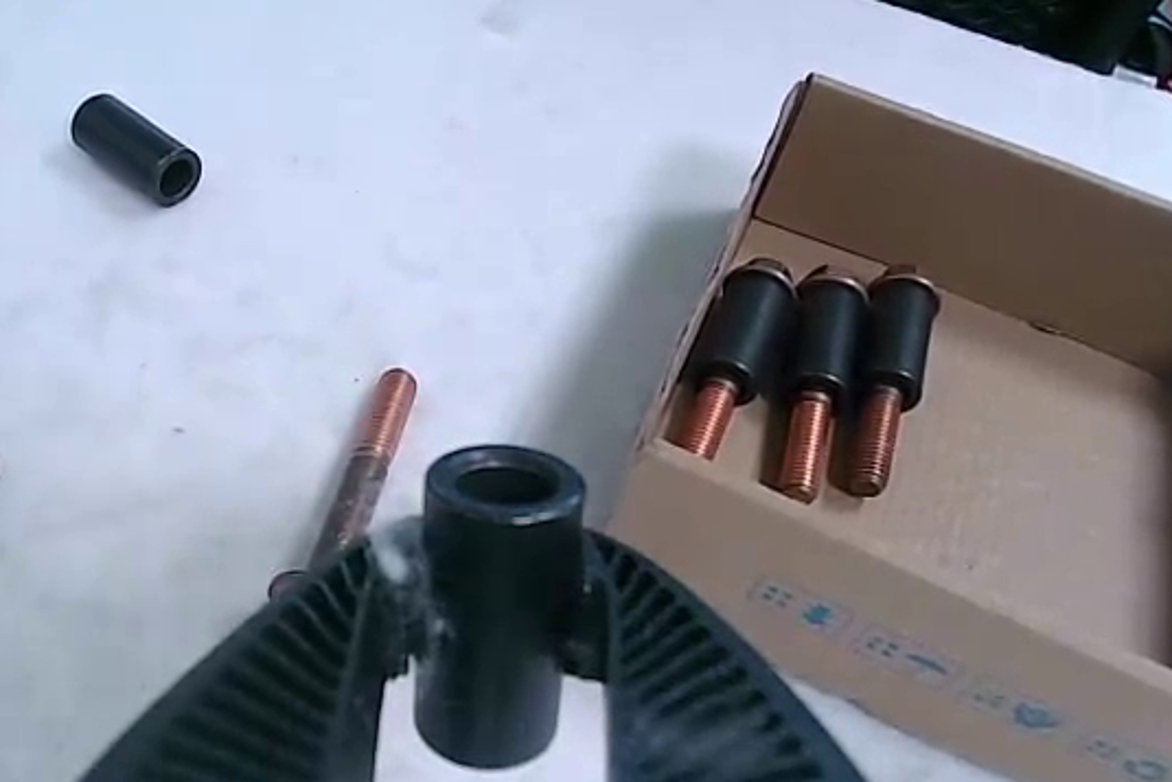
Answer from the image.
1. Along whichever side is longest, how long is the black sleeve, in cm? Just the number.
4.2
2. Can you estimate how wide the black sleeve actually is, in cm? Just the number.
1.9
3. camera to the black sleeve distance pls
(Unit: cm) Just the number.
12.1
